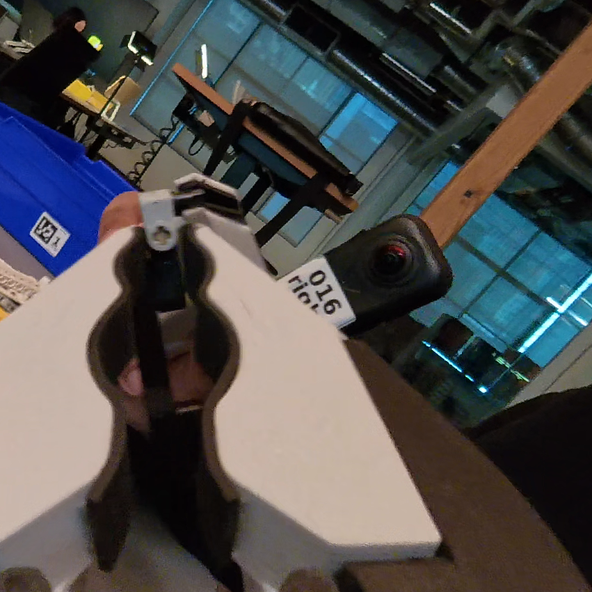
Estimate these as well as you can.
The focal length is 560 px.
- nearer of the point at (83, 327) and the point at (298, 273): The point at (83, 327)
- the point at (225, 247) camera depth: 12.1 centimetres
- the point at (261, 475) distance from viewpoint: 7.3 centimetres
- distance from the point at (298, 273) to the point at (187, 478): 15.8 centimetres
- the point at (238, 132) distance from viewpoint: 178.7 centimetres
